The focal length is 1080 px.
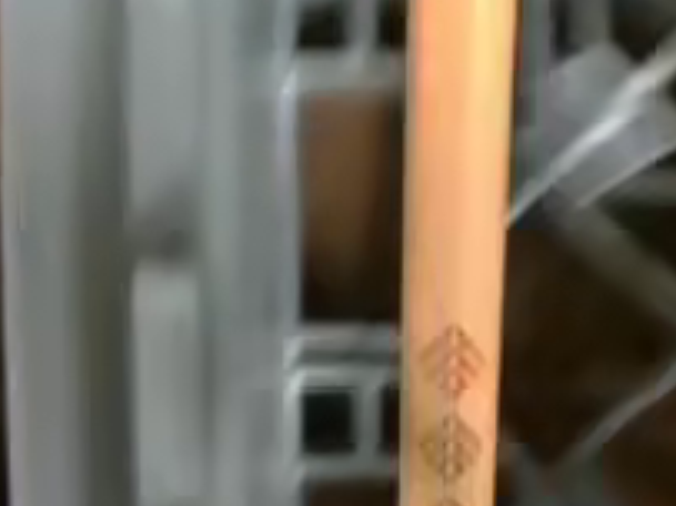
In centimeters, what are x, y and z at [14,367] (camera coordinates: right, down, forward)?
(-3.1, 1.1, 10.7)

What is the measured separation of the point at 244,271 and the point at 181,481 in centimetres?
4.2

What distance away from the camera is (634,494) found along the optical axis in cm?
19.0

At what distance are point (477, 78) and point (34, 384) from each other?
53 mm

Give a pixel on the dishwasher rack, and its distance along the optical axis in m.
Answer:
(128,364), 0.117 m

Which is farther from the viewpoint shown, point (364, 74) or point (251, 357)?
point (364, 74)

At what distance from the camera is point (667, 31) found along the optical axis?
0.185 metres

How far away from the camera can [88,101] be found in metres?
0.110

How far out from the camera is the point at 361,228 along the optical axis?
19.7cm

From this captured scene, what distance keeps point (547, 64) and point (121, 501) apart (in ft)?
0.360

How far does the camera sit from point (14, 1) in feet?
0.351

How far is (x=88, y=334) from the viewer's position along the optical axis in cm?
10.8

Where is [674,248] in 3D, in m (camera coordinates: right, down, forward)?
(0.060, -0.001, 0.186)

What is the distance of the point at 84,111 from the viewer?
0.358 feet

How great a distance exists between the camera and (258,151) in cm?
17.4

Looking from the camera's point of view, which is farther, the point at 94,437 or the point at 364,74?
the point at 364,74

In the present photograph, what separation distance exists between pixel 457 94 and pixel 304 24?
0.114 m
